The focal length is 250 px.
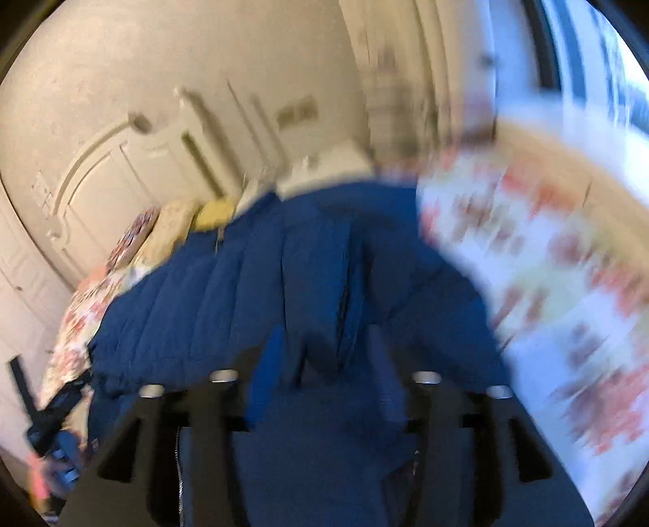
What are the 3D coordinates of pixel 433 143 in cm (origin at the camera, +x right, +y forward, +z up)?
(28.0, 55.0, 32.6)

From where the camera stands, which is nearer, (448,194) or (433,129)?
(448,194)

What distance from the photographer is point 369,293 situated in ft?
0.604

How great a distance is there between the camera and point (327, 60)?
76.1cm

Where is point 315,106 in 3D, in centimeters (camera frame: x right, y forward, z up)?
(-4.4, 89.8, 68.4)

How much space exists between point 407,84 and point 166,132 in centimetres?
98.1

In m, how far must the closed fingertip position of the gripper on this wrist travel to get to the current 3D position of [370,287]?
0.070

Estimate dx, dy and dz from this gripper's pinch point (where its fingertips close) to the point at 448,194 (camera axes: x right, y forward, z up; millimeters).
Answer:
(135, 118, 119)

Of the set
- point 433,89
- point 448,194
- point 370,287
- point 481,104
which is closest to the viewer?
point 370,287

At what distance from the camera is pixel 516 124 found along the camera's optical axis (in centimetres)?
26.3

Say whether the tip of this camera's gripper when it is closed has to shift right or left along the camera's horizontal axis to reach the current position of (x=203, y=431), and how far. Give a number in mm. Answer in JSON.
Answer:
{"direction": "left", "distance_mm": 34}

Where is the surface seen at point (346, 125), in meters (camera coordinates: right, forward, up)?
(0.088, 0.961, 0.619)

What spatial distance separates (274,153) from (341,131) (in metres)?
0.311

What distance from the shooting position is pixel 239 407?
0.209 ft

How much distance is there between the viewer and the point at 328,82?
0.831 metres

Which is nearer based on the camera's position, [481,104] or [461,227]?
[461,227]

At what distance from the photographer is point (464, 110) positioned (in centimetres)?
31.1

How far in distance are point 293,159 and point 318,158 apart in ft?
0.451

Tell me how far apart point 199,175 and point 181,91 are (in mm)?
418

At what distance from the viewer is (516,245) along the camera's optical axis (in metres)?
0.165

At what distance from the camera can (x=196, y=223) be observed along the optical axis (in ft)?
3.155

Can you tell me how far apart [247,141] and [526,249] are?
109.2 cm

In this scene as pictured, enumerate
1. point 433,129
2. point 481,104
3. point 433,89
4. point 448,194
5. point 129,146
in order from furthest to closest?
point 129,146 > point 433,129 > point 433,89 > point 481,104 > point 448,194

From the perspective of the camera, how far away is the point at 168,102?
2.508 feet

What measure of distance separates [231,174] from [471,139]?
3.235ft

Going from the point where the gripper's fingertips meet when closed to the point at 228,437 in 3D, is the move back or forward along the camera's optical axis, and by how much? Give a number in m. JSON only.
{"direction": "back", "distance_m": 0.078}

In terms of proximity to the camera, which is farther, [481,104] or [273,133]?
[273,133]
